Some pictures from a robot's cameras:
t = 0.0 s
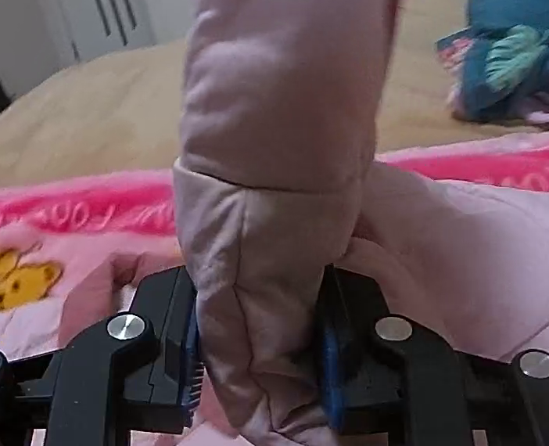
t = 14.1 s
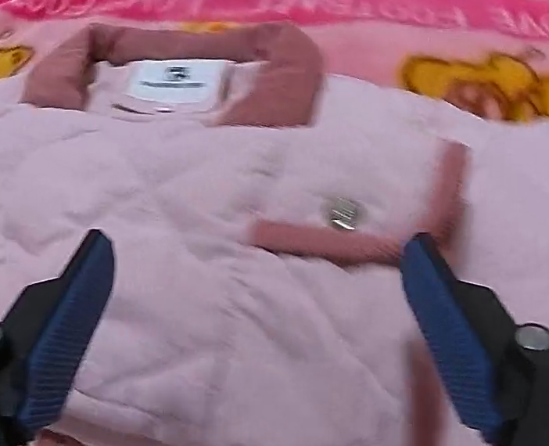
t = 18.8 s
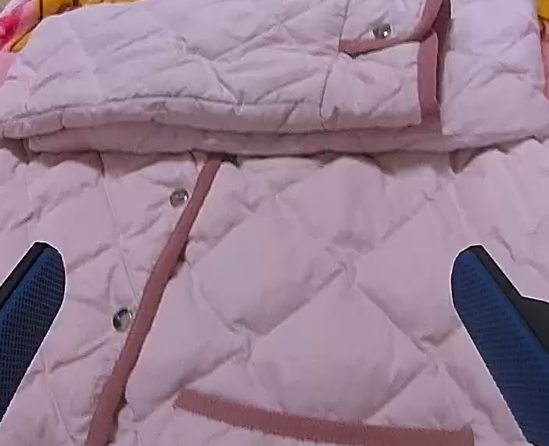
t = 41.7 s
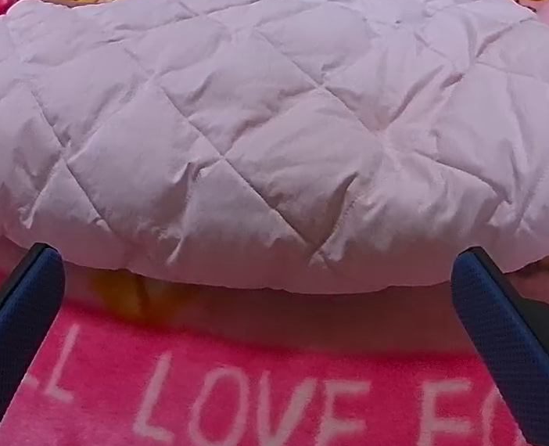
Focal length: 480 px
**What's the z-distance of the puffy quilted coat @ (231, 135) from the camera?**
about 24.4 centimetres

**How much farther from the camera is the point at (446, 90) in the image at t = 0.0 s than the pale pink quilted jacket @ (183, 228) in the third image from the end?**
55.3 centimetres

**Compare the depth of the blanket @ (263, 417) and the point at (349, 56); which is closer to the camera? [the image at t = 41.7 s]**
the blanket @ (263, 417)

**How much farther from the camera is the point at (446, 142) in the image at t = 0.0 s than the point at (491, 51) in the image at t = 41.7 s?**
38.0 centimetres

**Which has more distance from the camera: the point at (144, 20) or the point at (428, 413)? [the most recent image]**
the point at (144, 20)

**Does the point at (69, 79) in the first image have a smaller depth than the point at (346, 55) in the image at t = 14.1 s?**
no

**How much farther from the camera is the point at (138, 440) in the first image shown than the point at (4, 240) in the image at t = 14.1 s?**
12.3 centimetres

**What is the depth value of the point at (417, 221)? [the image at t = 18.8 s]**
about 27.2 centimetres

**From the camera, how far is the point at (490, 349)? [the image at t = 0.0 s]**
about 12.0 centimetres

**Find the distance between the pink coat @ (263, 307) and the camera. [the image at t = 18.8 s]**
about 25.8 centimetres

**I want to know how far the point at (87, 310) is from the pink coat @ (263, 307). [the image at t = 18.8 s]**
about 10.8 centimetres

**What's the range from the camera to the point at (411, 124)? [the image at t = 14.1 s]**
about 30.0 centimetres

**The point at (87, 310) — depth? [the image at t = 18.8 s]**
about 27.7 centimetres

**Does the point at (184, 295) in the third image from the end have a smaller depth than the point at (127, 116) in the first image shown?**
yes

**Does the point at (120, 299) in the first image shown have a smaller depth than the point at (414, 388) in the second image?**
no

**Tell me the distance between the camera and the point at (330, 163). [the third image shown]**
about 32.0 centimetres

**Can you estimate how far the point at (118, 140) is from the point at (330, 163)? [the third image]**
about 16.9 centimetres

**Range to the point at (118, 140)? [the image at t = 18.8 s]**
about 36.4 centimetres

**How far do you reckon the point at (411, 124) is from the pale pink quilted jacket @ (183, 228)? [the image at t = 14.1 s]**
about 17.1 centimetres

